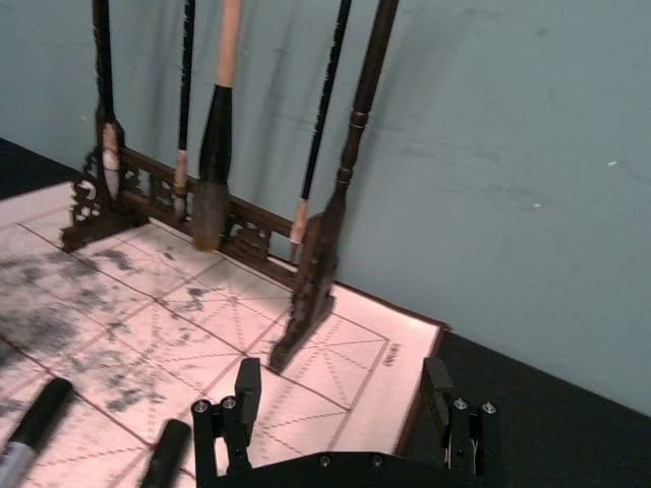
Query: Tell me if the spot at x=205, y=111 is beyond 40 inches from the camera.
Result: no
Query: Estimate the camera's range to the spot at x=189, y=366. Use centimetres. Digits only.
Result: 31.9
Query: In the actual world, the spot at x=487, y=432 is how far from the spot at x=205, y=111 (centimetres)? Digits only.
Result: 43.7
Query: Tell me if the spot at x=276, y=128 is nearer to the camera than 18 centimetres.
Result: no
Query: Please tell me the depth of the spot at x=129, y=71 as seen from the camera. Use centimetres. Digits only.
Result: 48.3
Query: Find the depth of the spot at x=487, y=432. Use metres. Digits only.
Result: 0.126
